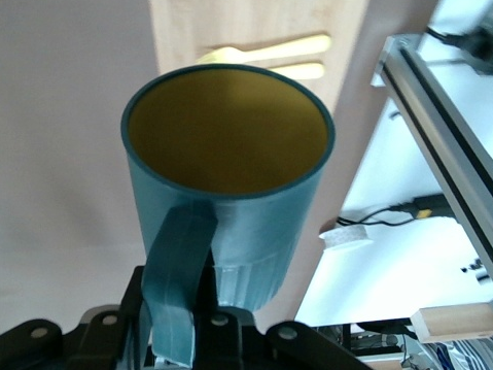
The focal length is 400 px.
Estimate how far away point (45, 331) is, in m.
0.110
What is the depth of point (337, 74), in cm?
51.2
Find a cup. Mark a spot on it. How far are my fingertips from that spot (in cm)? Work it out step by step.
Where the fingertips would meet: pixel (173, 305), depth: about 16.4 cm
Cup: pixel (229, 143), depth: about 19.0 cm
Ahead = object depth - fingertip depth = 19.0 - 16.4 = 2.6 cm
Right of the fingertips: about 2.5 cm
Down from the fingertips: about -6.7 cm
Total distance = sqrt(ahead^2 + right^2 + down^2) = sqrt(2.6^2 + 2.5^2 + (-6.7)^2) = 7.6 cm
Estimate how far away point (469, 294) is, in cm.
131.9
